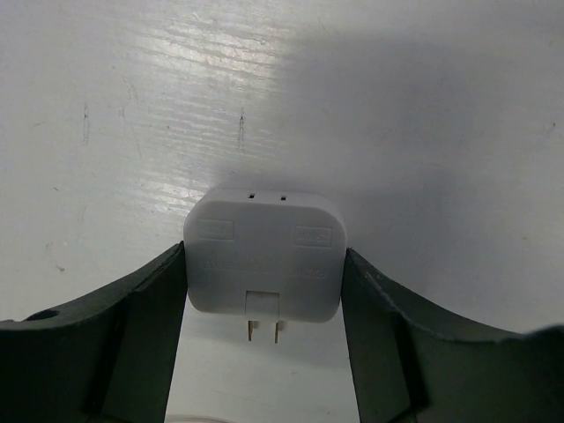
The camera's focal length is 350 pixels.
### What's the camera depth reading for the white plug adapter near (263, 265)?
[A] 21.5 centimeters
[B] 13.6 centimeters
[B] 13.6 centimeters

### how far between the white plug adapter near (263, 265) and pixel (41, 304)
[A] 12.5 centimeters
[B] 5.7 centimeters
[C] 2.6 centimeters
[A] 12.5 centimeters

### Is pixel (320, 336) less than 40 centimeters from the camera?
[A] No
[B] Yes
[B] Yes

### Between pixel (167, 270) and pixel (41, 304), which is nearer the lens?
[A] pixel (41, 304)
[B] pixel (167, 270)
[B] pixel (167, 270)

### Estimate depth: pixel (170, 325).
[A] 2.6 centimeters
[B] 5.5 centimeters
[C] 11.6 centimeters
[C] 11.6 centimeters

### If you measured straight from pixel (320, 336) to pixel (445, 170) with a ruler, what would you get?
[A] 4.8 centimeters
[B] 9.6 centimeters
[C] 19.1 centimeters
[B] 9.6 centimeters

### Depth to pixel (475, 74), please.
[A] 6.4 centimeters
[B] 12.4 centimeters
[B] 12.4 centimeters

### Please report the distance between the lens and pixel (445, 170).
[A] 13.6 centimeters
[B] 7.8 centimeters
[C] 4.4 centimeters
[A] 13.6 centimeters

